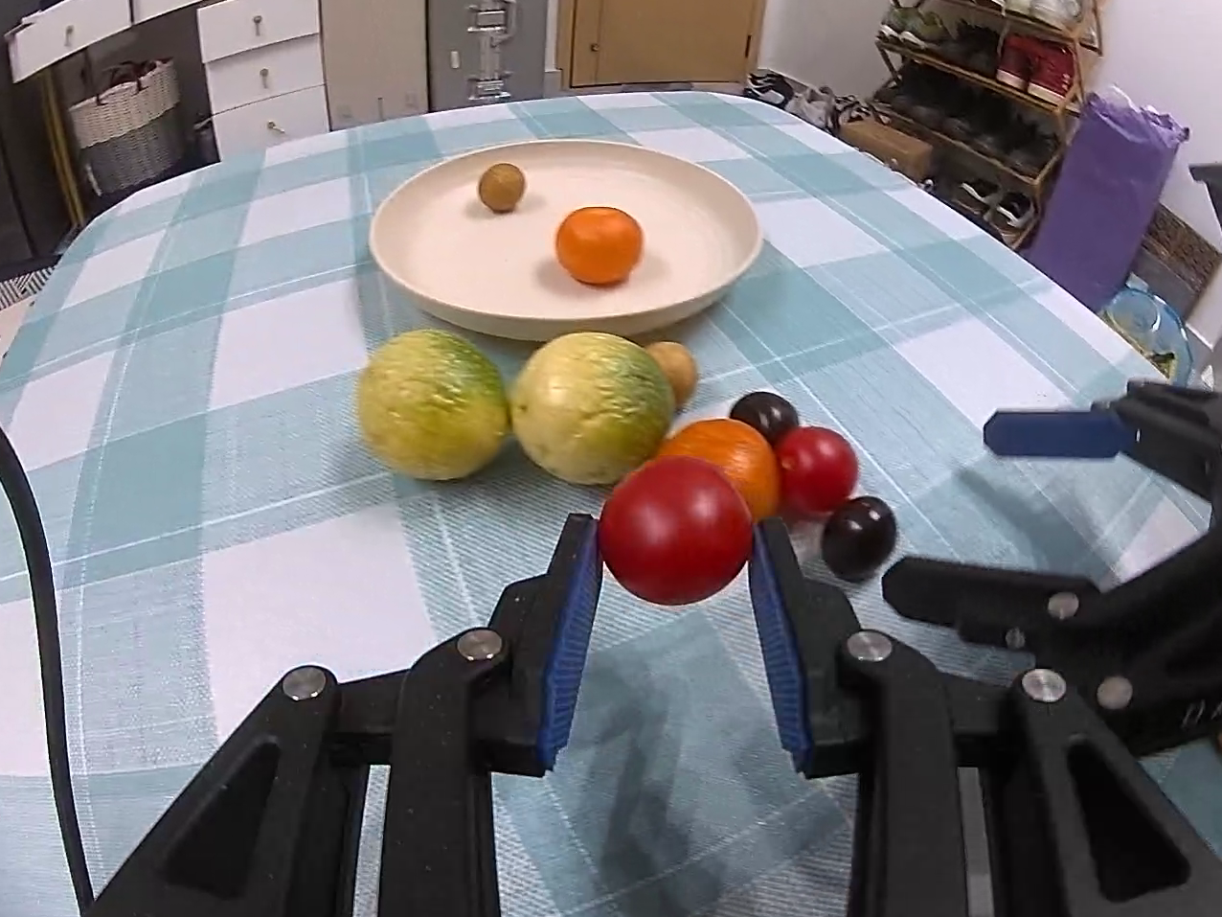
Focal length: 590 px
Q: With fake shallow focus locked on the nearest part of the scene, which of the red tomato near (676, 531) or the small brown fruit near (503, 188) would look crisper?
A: the red tomato
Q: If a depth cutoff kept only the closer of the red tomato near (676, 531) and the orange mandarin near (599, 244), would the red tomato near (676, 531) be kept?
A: yes
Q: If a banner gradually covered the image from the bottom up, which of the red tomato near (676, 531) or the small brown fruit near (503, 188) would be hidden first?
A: the red tomato
